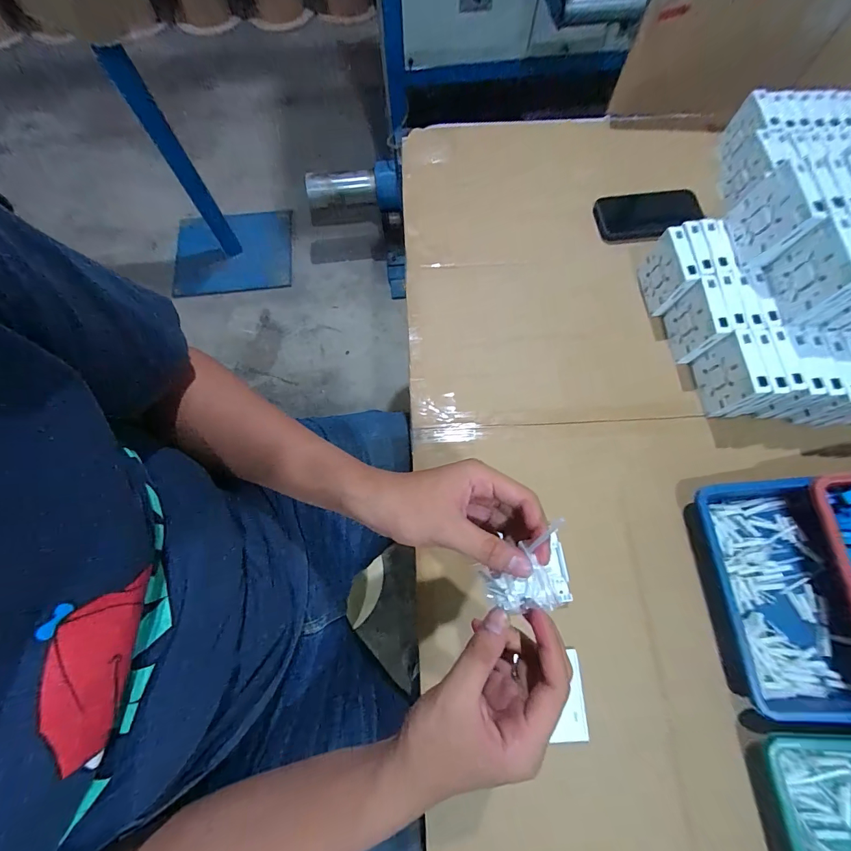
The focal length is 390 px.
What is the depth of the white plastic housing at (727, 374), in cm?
50.1
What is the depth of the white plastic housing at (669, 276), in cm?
55.7
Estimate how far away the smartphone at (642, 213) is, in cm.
63.1
